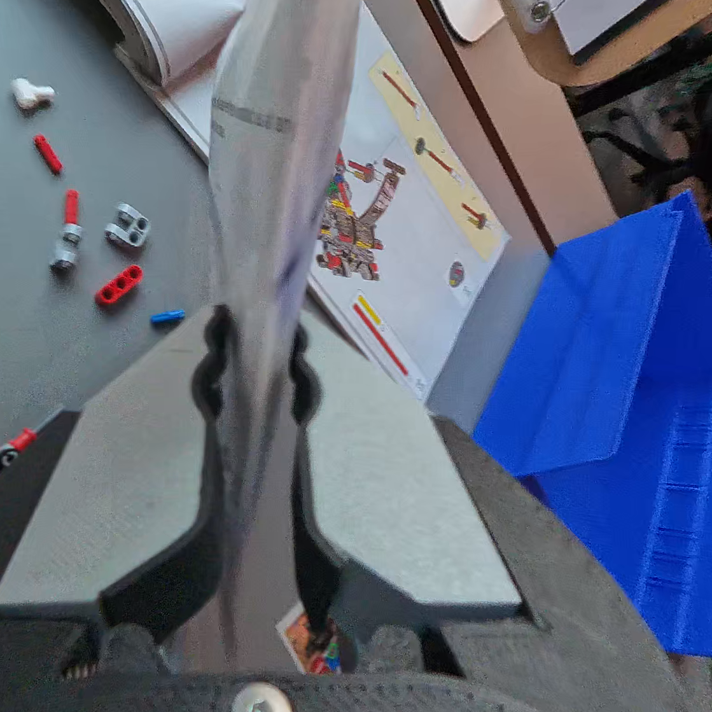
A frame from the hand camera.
Prompt: Which is the more faraway one, the spot at pixel (114, 110) or the spot at pixel (710, 317)? Answer in a sentence.
Response: Looking at the spot at pixel (114, 110) and the spot at pixel (710, 317), the one further back is the spot at pixel (710, 317).

Prompt: What is the depth value of the spot at pixel (79, 159)? Give it in cm. Answer in a sentence.
Response: The image puts the spot at pixel (79, 159) at a depth of 20.7 cm.

Prompt: If I'm looking through this camera, how far away is the spot at pixel (413, 376)? Give it in cm. Answer in a sentence.
Response: In camera coordinates, the spot at pixel (413, 376) has a depth of 35.6 cm.

Prompt: Depth to the spot at pixel (289, 119), please. Give it in cm. Answer in a sentence.
Response: The spot at pixel (289, 119) has a depth from the camera of 9.0 cm.

Prompt: Camera distance of the spot at pixel (392, 35)? Give it in cm. Answer in a sentence.
Response: The distance from the camera to the spot at pixel (392, 35) comes out to 38.6 cm.

Prompt: How far into the scene is the spot at pixel (706, 616), counting from the camera? Give it in cm. Answer in a sentence.
Response: Along the camera's viewing axis, the spot at pixel (706, 616) is 42.7 cm out.

Prompt: How far is it from the spot at pixel (289, 119) over to the spot at pixel (710, 317)? Give it in cm. Answer in a sentence.
Response: Measured point to point, the spot at pixel (289, 119) and the spot at pixel (710, 317) are 54.9 cm apart.

Prompt: What's the as-the-crow-flies distance from the spot at pixel (413, 376) to the spot at pixel (392, 35)? Give it in cm. Answer in a sentence.
Response: A straight line from the spot at pixel (413, 376) to the spot at pixel (392, 35) would be 24.7 cm long.

